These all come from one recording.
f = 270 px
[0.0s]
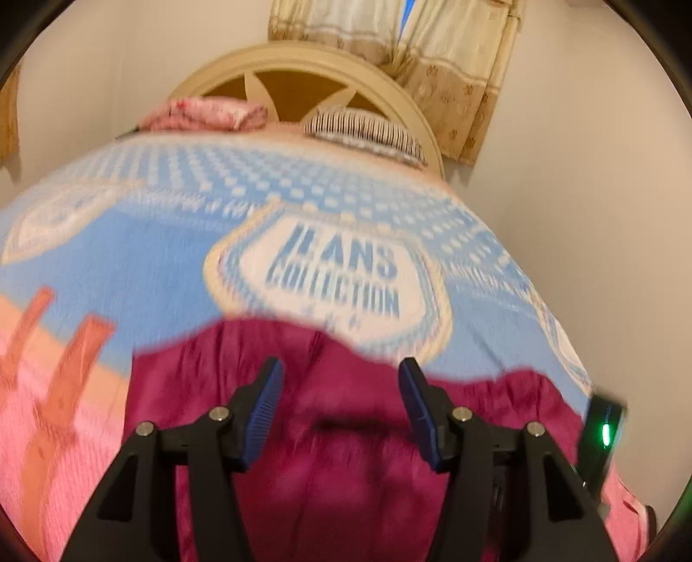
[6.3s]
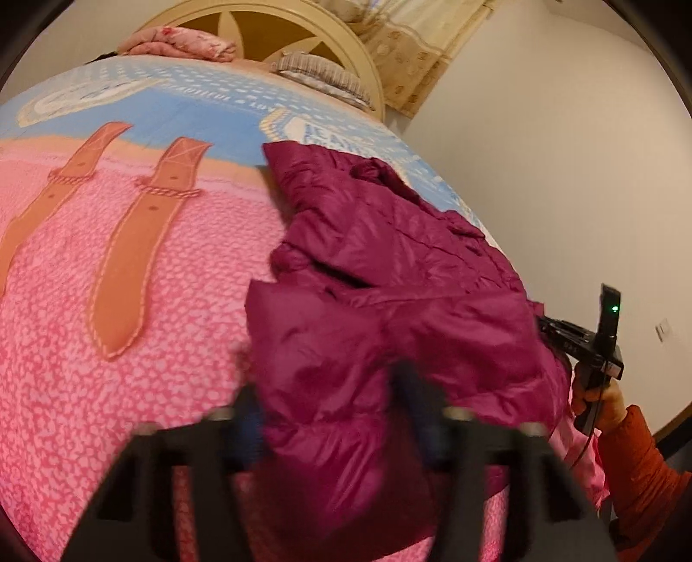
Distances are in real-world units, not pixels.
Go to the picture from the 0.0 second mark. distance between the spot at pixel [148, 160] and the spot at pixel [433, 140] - 136 cm
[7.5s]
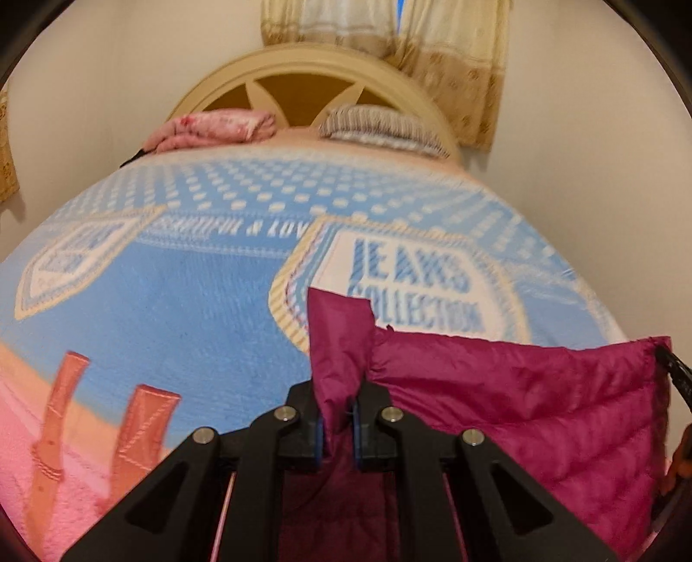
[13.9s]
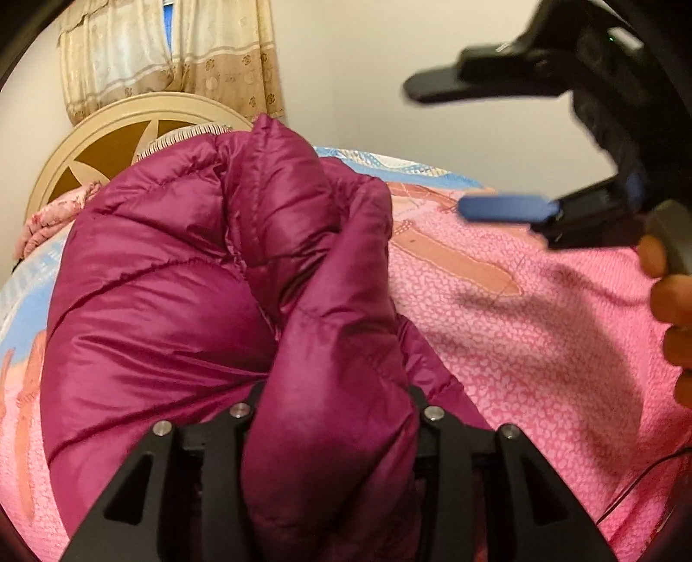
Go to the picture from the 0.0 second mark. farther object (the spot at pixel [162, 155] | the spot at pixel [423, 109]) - the spot at pixel [423, 109]
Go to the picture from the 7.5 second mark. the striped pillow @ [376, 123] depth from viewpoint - 98 cm
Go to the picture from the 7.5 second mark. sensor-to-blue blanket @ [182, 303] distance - 24 cm
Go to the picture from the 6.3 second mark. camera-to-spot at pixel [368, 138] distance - 65 cm
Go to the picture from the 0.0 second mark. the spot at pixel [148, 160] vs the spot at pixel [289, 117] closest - the spot at pixel [148, 160]
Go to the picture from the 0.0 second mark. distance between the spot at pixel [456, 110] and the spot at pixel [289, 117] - 93 cm
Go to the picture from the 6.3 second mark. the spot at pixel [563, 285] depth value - 97 cm
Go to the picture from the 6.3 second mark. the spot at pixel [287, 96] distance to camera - 60 cm
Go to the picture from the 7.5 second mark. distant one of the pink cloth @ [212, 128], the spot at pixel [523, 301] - the pink cloth @ [212, 128]
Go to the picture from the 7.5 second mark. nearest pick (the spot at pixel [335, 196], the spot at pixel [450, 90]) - the spot at pixel [335, 196]
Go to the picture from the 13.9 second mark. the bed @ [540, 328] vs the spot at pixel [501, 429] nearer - the spot at pixel [501, 429]
